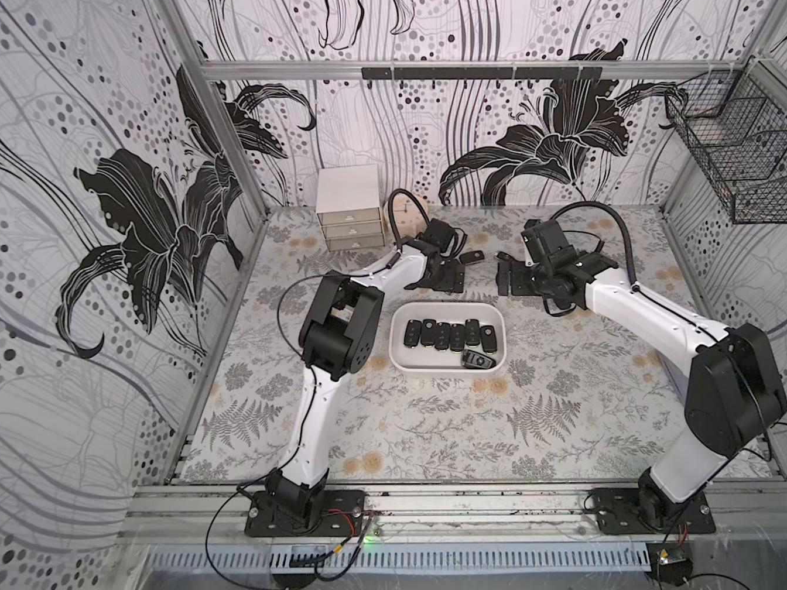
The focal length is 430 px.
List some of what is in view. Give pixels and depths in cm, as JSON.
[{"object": "silver black bmw key", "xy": [470, 357], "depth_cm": 92.6}]
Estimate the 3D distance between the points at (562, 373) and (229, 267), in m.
0.859
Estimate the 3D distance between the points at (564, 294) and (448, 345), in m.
0.382
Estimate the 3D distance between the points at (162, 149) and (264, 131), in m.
0.268
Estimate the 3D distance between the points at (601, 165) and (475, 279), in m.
0.475
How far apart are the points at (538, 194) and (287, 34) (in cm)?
75.7
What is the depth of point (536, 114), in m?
1.054
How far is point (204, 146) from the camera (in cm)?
98.8
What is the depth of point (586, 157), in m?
1.151
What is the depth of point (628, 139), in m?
1.108
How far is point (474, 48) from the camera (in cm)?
92.4
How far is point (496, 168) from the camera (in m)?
1.178
